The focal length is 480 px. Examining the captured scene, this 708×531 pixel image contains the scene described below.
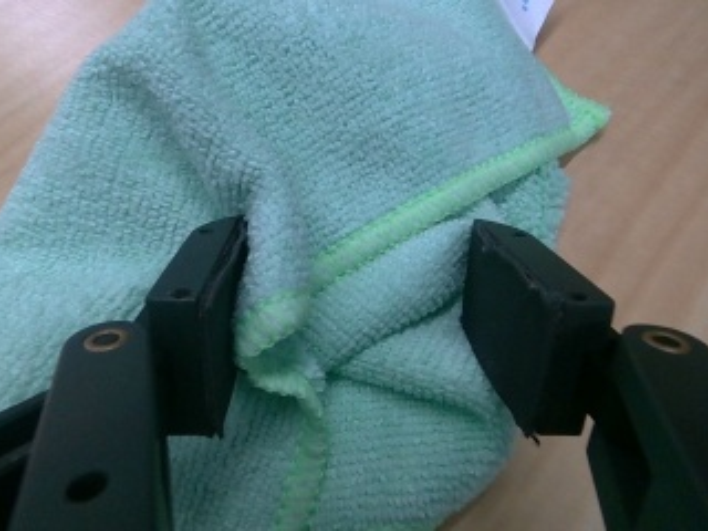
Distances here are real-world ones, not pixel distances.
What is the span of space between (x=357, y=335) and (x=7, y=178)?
112 mm

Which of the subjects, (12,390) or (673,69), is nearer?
(12,390)

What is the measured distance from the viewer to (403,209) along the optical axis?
0.106 metres

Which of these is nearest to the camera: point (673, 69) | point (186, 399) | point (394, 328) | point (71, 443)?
point (71, 443)

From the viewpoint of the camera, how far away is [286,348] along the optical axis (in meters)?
0.095

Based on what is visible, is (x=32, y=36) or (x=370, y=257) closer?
(x=370, y=257)

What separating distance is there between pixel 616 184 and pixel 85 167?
135 mm

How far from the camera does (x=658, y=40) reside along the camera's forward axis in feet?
0.517

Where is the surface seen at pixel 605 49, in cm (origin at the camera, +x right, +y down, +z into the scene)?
(7.9, -6.8, 15.5)

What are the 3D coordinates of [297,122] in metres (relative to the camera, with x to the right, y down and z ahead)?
(-0.013, -0.032, 0.108)

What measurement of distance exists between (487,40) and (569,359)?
0.307ft

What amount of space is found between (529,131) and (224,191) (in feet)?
0.248

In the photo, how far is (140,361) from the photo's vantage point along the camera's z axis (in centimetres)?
6.5

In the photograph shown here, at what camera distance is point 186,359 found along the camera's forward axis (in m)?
0.073

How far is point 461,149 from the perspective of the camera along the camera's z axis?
11.3 centimetres

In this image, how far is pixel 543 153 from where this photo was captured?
120mm

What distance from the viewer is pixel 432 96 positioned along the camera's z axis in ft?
0.375

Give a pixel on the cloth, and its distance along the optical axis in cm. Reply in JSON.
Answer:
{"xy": [302, 142], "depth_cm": 10.7}
